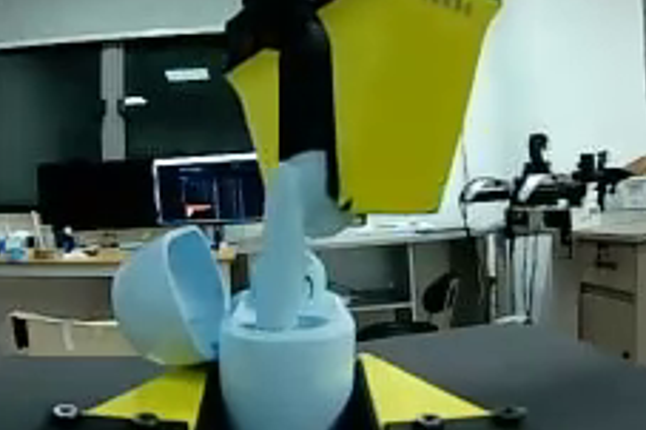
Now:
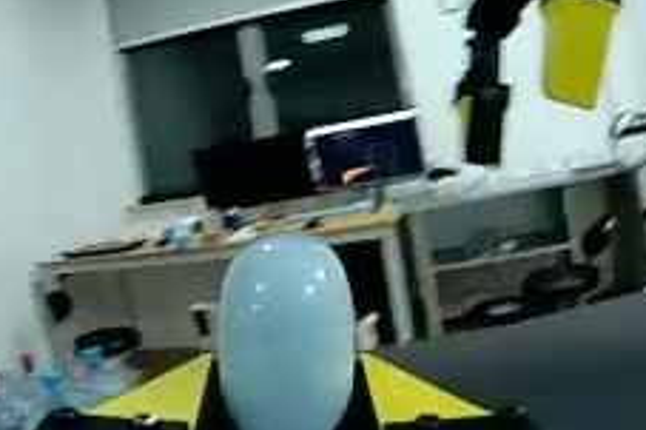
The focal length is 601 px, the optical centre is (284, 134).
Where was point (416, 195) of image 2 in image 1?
[256, 238]
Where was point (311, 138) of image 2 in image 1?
[157, 167]
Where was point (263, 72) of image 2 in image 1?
[118, 97]
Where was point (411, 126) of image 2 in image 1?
[255, 169]
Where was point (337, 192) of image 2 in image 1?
[176, 226]
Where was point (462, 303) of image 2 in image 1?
hidden
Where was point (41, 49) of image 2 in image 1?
out of view
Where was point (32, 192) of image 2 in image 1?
out of view
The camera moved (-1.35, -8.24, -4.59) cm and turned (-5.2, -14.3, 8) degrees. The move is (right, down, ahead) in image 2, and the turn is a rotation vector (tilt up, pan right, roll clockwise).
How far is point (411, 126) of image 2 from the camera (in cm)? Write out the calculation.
Same point in image 1: (255, 169)
Lens distortion: small
With the camera's turn undone = (255, 169) rotated by (5.2, 14.3, -8) degrees = (408, 108)
Parallax in y = 108 − 126 = -18 px
Pixels from centre = 108 − 134 = -26 px
Depth = (focal length × move down − pixels from centre × move ahead) ÷ parallax = (601 × (-8.24) − (-26) × (-4.59)) ÷ (-18) = (-4952.24 − 119.34) ÷ (-18) = -5071.58 ÷ (-18) = 281.8 cm
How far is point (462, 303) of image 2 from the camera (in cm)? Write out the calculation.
Same point in image 1: hidden, so can't triangulate
Depth by eye ≈ 267.2 cm
